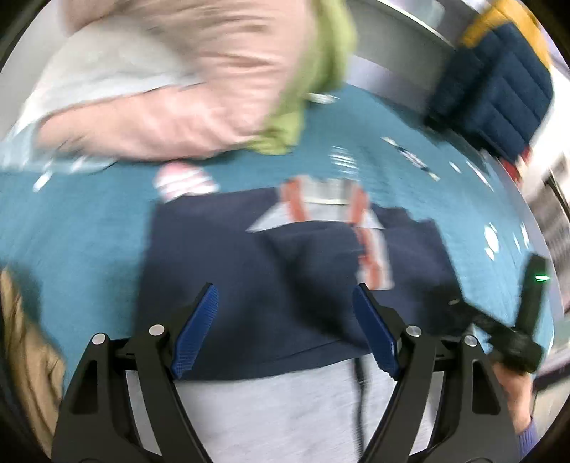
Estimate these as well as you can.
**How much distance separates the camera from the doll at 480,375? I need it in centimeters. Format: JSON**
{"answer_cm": null}

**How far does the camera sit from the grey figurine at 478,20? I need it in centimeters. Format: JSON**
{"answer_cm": null}

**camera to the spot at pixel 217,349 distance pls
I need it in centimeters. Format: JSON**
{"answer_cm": 17.1}

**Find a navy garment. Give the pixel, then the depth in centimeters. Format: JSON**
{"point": [278, 278], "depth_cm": 22.3}

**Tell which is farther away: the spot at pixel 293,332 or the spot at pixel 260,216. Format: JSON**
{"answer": "spot at pixel 260,216"}

